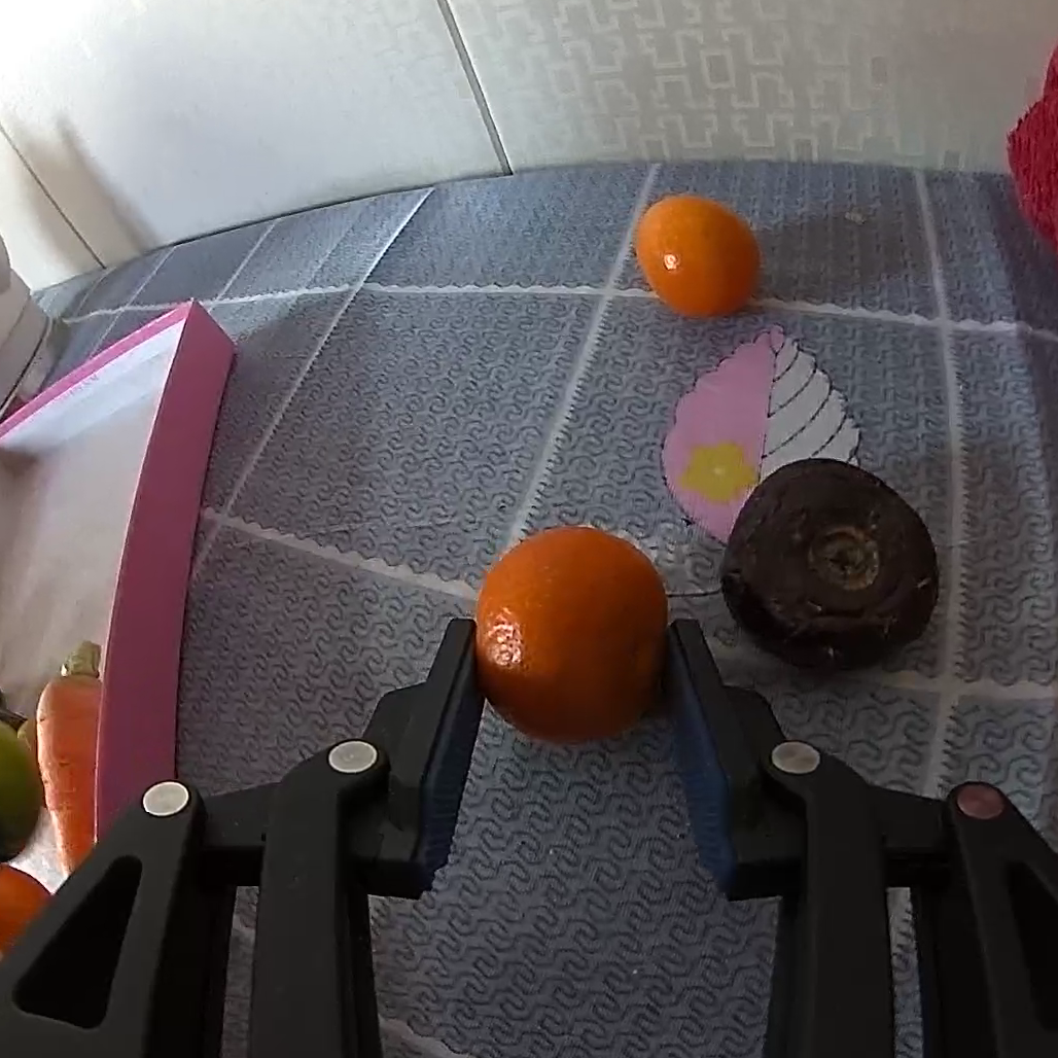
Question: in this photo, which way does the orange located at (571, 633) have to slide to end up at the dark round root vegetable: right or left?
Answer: right

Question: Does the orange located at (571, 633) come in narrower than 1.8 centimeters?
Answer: Nope

